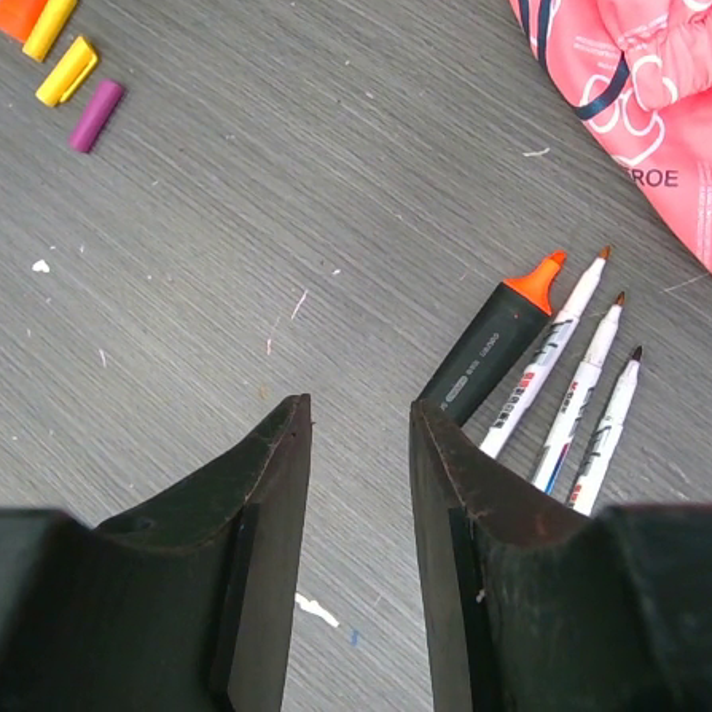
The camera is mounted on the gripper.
Teleop check — nudging the hand 50mm forward, would it still be short of the orange-tipped black pen at column 508, row 322?
Yes
Teleop check — nudging the hand 36mm forward, would it still be short of the white pen at column 532, row 378?
Yes
Q: lateral offset of the white pen at column 532, row 378 from the end effector's fingertips. Measure in mm.
Right: 77mm
Tell me the sideways offset of the orange-tipped black pen at column 508, row 322 relative to the end effector. Measure in mm.
Right: 66mm
